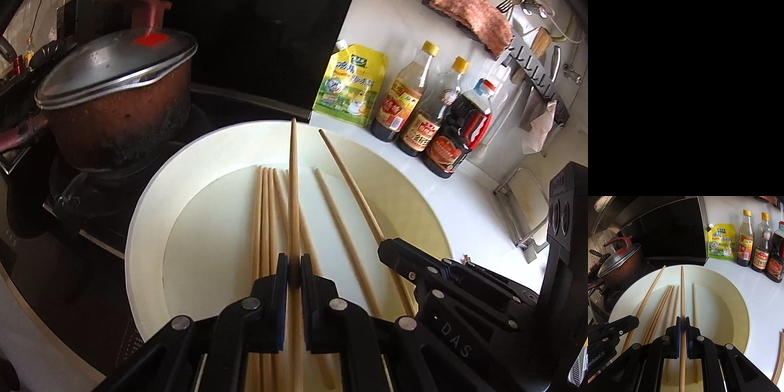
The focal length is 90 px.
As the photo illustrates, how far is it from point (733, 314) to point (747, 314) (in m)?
0.053

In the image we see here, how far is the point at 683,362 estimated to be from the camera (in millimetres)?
87

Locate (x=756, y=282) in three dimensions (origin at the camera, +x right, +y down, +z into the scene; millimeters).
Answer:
(257, -45, 266)

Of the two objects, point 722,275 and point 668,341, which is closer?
point 668,341

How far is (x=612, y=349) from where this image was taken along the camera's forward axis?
5.5 centimetres

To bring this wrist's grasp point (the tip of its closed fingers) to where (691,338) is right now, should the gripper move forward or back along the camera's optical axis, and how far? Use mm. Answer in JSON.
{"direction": "back", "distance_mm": 48}

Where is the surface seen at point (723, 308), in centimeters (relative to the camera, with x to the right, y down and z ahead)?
(8.7, 3.2, 19.8)

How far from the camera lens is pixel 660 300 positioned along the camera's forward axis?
0.245 metres

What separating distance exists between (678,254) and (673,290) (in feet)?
0.870

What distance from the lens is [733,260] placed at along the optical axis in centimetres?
36.8

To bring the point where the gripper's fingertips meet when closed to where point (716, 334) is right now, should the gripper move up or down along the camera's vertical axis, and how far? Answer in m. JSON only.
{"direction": "down", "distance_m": 0.035}

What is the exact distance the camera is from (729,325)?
0.169 metres

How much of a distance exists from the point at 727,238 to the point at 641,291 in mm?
397

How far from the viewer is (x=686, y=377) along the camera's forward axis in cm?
11.2

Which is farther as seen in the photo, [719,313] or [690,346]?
[719,313]

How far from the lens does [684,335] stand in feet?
0.344

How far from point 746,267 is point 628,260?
0.443 metres

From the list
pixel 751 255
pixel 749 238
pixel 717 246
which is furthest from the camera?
pixel 717 246

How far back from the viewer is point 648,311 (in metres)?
0.227

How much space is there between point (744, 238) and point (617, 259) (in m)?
0.429

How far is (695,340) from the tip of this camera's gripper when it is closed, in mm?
52

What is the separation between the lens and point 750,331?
0.329 ft

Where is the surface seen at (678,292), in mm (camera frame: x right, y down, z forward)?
(-20, -3, 250)

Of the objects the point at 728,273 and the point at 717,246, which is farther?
the point at 717,246

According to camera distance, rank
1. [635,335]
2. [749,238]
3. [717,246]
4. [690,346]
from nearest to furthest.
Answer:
[690,346], [635,335], [749,238], [717,246]

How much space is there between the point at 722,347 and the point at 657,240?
0.519 metres

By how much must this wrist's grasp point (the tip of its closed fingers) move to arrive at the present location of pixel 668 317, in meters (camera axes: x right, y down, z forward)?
(-0.035, 0.009, 0.077)
